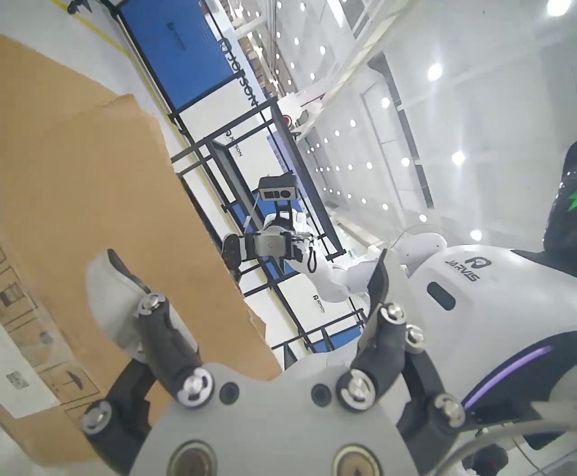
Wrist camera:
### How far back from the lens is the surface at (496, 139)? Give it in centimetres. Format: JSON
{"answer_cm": 300.3}

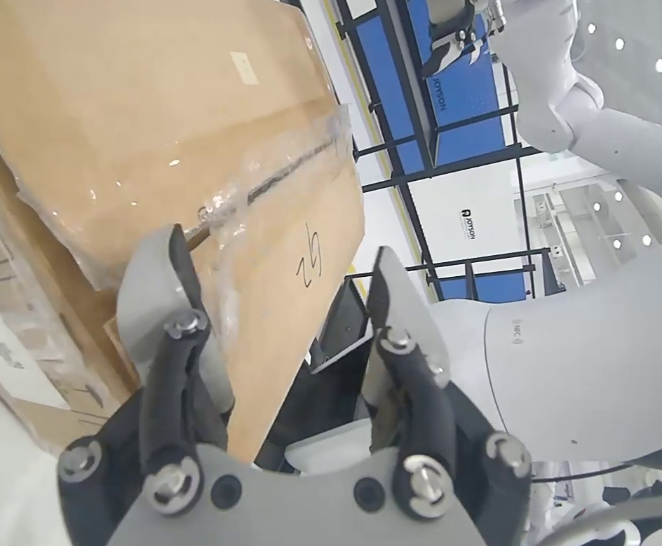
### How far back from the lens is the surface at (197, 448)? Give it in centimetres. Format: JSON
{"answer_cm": 6.4}

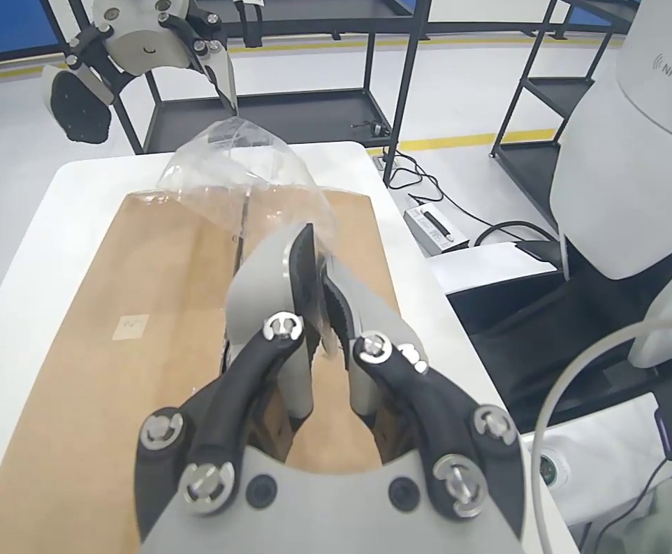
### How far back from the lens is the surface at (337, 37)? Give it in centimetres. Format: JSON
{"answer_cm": 259.5}

